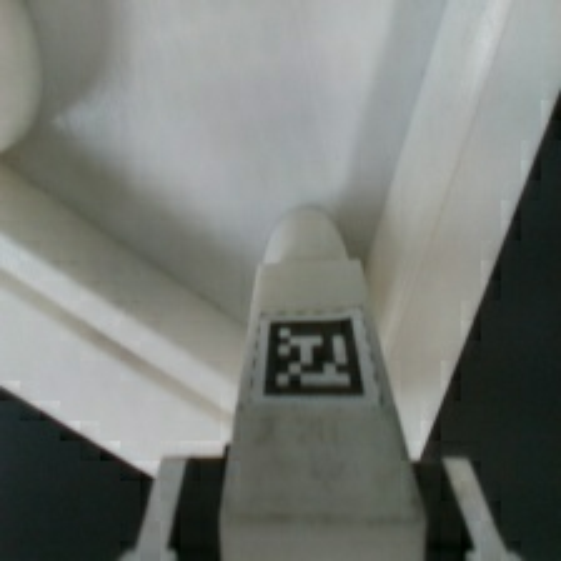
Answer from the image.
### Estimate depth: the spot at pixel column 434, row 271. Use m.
0.119 m

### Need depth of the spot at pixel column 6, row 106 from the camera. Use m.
0.123 m

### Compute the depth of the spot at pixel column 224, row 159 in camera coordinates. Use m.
0.140 m

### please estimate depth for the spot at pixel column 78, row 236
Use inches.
5.3 in

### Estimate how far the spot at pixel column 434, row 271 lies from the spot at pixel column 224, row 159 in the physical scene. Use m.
0.073 m

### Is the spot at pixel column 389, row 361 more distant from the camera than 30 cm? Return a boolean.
false

